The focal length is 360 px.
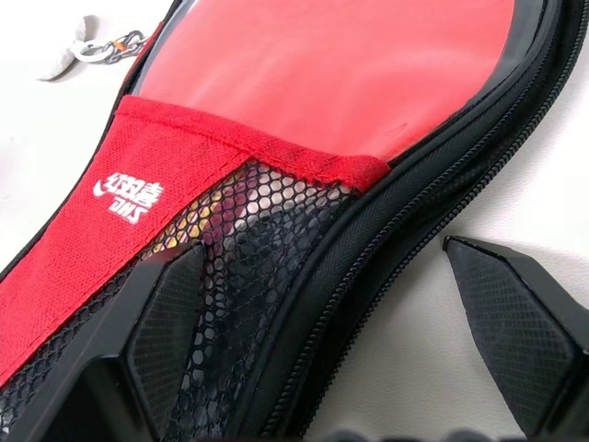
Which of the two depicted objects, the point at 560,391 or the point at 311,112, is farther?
the point at 311,112

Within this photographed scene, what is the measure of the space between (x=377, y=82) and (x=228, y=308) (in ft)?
0.266

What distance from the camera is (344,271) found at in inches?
3.40

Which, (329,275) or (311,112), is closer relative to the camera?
(329,275)

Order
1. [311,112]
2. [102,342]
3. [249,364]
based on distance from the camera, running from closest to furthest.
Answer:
[102,342], [249,364], [311,112]

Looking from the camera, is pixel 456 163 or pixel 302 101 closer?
pixel 456 163

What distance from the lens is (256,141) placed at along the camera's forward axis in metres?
0.113

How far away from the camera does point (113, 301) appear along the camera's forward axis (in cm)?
6.7

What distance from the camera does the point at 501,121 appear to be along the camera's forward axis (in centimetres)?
9.5

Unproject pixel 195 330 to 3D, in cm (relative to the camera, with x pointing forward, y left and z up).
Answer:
(9.2, 2.4, -2.8)

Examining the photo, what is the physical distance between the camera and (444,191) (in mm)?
93

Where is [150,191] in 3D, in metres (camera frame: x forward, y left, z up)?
(0.124, 0.048, 0.010)

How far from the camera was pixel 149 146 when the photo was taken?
0.129m

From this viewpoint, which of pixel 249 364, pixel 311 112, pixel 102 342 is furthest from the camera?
pixel 311 112

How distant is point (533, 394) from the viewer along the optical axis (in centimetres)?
6.7

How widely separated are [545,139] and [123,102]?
14.9 cm

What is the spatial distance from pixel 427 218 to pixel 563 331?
39mm

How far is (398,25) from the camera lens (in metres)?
0.121

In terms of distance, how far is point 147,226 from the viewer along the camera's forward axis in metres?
0.115

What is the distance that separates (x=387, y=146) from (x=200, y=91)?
79 mm

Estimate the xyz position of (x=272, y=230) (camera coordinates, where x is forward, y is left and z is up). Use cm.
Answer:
(9.8, 0.4, -0.3)

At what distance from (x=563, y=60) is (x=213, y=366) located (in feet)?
0.427

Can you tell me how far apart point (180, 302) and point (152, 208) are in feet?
0.157
